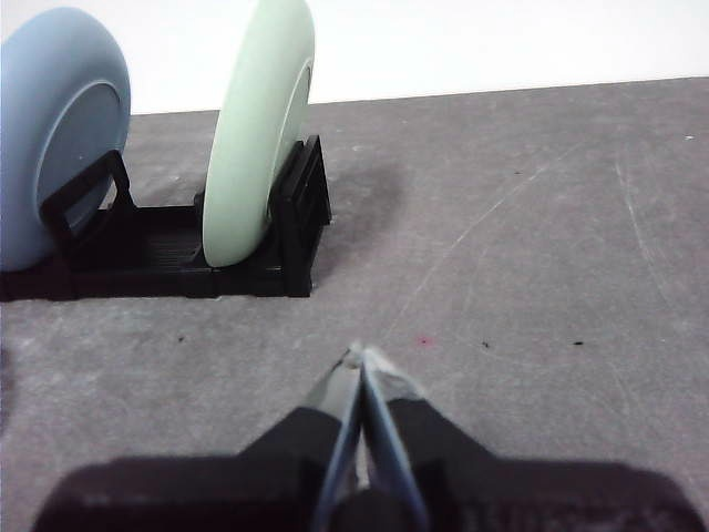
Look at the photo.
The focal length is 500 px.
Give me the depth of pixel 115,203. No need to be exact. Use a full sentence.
The camera is separated from pixel 115,203 by 0.45 m.

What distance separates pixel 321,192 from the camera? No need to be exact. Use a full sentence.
The photo places pixel 321,192 at a depth of 0.44 m.

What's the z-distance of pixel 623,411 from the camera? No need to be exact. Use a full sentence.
From where the picture was taken, pixel 623,411 is about 0.26 m away.

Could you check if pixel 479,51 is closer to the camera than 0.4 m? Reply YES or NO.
NO

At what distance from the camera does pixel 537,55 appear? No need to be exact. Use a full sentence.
Pixel 537,55 is at a depth of 0.71 m.

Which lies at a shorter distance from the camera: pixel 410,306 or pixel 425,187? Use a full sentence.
The nearer to the camera, of pixel 410,306 and pixel 425,187, is pixel 410,306.

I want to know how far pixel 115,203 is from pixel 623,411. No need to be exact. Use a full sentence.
Pixel 115,203 and pixel 623,411 are 0.43 m apart.

